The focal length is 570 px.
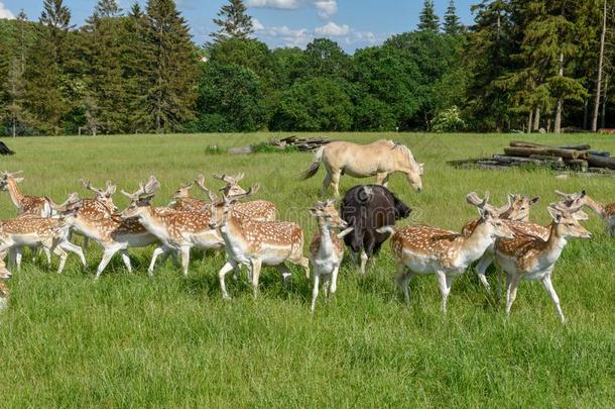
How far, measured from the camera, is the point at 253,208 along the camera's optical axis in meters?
9.54

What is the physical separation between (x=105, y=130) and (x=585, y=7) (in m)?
45.3

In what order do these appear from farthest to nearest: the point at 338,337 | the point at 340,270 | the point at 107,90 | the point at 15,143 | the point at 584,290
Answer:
the point at 107,90 → the point at 15,143 → the point at 340,270 → the point at 584,290 → the point at 338,337

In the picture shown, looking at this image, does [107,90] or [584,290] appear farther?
[107,90]

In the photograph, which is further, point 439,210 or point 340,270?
point 439,210

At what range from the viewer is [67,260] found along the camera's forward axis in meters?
8.82

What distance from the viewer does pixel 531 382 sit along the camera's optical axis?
15.5 feet

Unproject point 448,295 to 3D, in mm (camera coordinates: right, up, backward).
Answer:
(1647, -1063, -6691)

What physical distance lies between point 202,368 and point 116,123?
58.2 meters

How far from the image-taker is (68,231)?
8219 mm

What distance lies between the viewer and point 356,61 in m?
70.2

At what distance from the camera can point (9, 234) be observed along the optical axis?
26.0 feet

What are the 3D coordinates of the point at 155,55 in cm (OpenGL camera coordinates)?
(-1599, 1573, -6022)

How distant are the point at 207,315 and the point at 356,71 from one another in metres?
65.4

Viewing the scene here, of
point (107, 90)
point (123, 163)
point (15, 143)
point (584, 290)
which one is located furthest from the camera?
point (107, 90)

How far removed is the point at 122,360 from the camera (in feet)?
16.7

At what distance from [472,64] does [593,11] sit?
12.6 m

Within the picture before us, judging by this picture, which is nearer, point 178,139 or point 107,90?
point 178,139

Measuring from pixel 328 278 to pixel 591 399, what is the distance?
328 cm

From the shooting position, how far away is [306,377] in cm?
482

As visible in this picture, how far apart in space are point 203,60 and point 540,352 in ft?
257

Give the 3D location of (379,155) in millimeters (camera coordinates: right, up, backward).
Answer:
(1777, 1218, -14086)

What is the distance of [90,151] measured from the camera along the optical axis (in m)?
27.7
